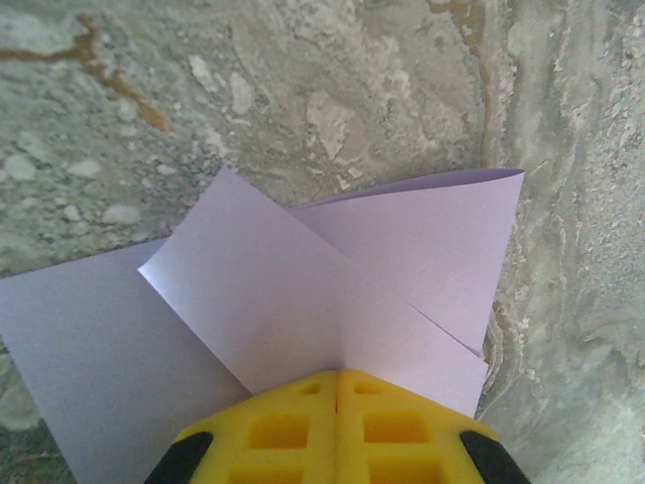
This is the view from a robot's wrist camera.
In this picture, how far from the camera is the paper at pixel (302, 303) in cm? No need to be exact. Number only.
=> 8
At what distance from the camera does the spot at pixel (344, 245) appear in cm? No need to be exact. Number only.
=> 8
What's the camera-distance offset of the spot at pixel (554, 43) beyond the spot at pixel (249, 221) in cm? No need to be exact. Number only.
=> 2
